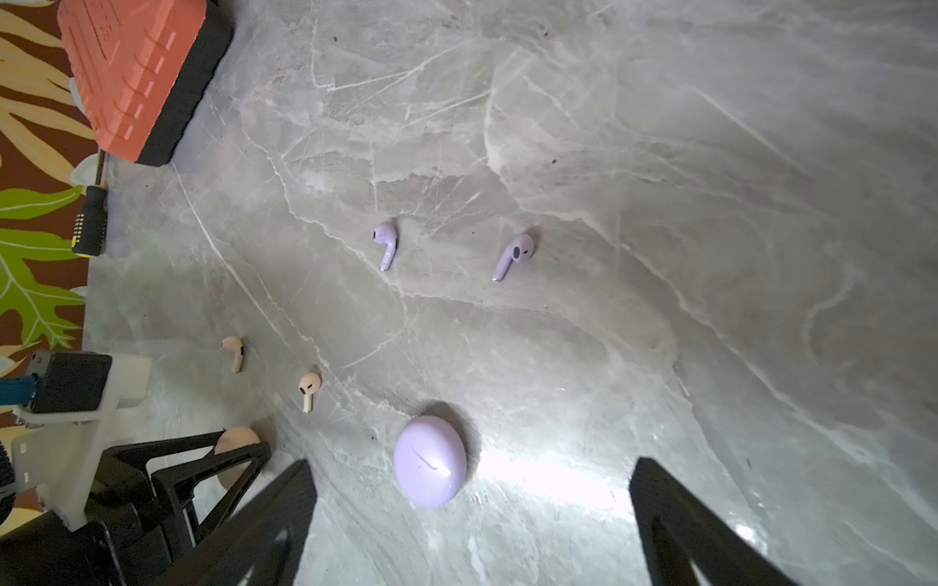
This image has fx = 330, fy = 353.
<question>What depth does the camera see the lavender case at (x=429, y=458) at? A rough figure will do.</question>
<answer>0.20m or so.</answer>
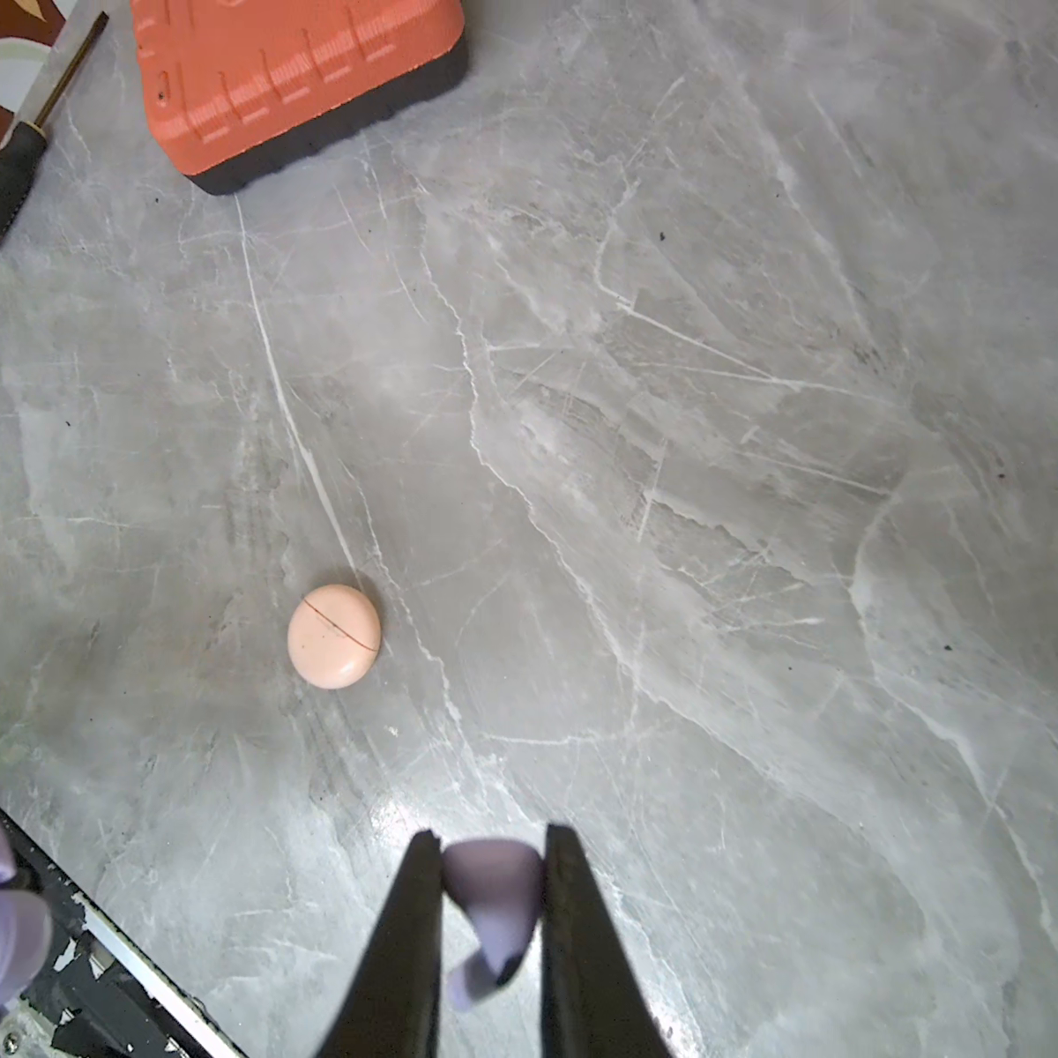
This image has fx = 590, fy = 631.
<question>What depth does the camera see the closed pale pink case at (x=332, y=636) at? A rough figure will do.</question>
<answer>0.30m or so.</answer>
